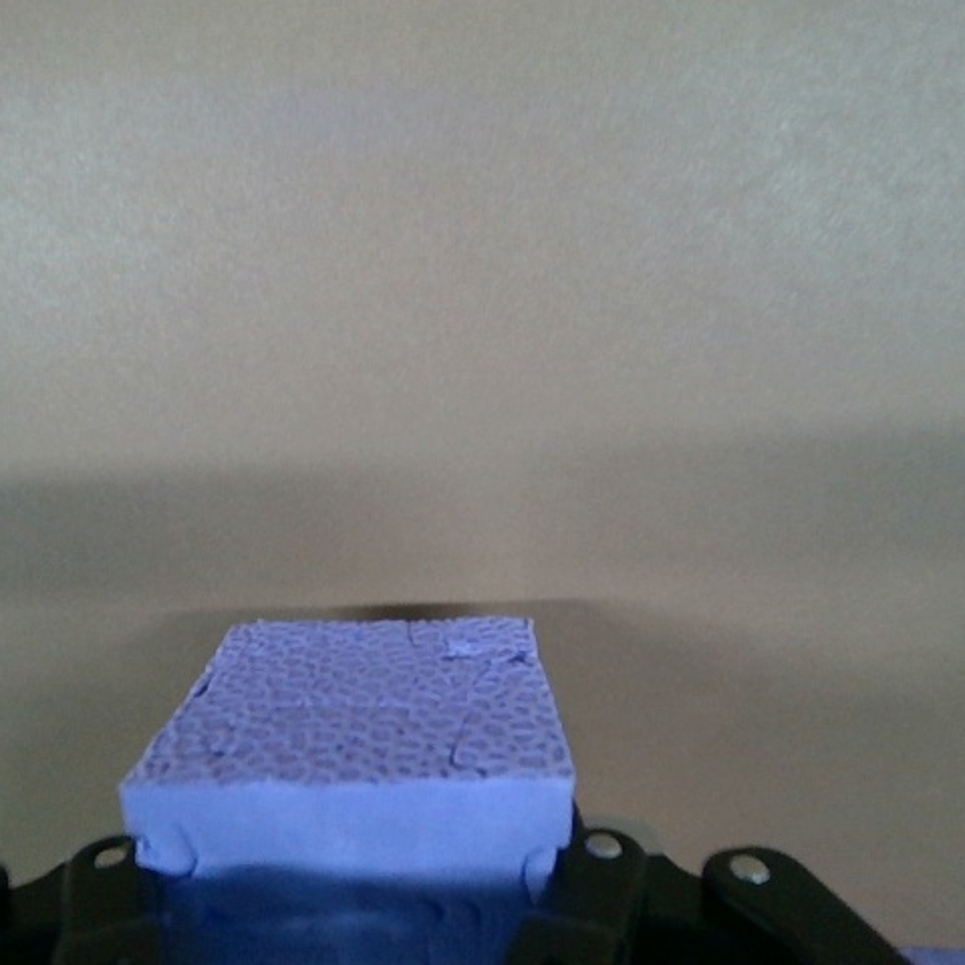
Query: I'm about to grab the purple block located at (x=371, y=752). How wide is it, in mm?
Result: Approximately 62 millimeters.
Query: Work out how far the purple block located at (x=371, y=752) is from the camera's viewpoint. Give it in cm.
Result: The purple block located at (x=371, y=752) sits about 11.3 centimeters away.
